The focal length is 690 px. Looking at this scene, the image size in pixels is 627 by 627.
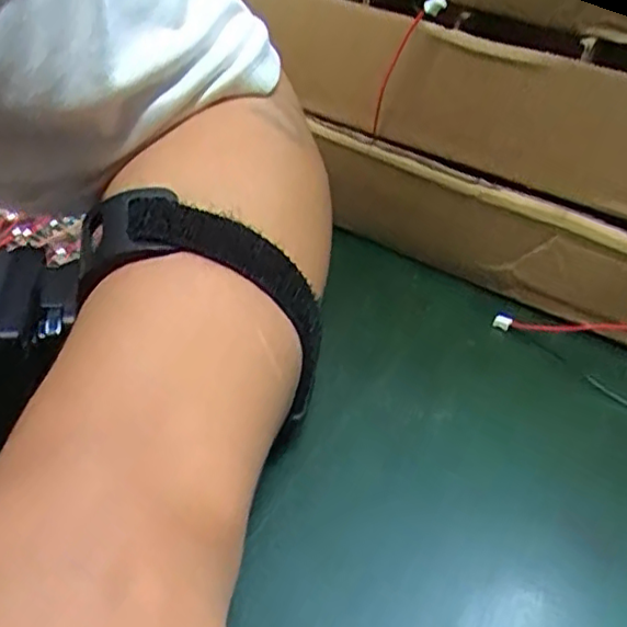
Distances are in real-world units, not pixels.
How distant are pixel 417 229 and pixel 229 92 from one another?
4.83 inches

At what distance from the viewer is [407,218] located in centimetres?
33.5

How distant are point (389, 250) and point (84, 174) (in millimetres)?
155

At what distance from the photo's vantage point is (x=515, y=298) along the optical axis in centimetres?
32.5

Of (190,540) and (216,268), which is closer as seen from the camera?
(190,540)

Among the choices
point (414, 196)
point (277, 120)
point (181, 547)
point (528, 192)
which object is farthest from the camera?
point (414, 196)

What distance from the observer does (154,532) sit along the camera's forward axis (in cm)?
13.7

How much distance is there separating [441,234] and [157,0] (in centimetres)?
16.3

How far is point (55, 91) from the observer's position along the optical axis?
220 mm

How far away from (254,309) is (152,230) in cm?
4.0

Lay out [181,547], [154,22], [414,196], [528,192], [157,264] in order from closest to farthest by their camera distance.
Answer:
[181,547] < [157,264] < [154,22] < [528,192] < [414,196]

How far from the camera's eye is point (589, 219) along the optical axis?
284mm

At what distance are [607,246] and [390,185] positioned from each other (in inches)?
3.96

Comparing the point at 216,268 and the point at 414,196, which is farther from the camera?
the point at 414,196

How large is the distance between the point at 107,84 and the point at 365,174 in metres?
0.140

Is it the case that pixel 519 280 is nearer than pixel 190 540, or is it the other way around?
pixel 190 540

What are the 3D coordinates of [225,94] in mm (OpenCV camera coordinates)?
(-32, -80, 252)

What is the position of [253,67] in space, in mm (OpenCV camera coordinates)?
(-22, -91, 254)

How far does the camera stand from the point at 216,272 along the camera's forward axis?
200 millimetres

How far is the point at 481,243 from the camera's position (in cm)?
31.8

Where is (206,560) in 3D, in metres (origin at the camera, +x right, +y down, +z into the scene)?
(-0.022, 0.051, 0.142)

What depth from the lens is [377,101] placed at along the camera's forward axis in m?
0.297

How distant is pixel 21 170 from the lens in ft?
0.863
